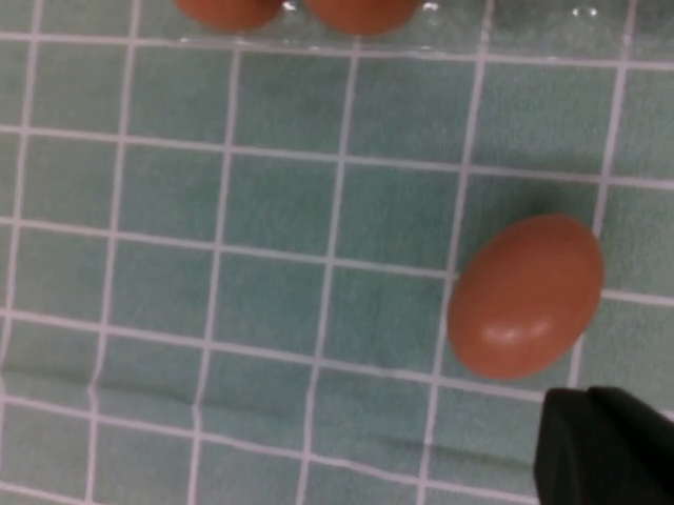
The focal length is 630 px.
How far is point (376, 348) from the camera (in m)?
0.272
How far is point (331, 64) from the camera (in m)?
0.263
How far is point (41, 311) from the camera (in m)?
0.303
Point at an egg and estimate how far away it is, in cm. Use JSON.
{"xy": [526, 296], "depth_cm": 21.6}
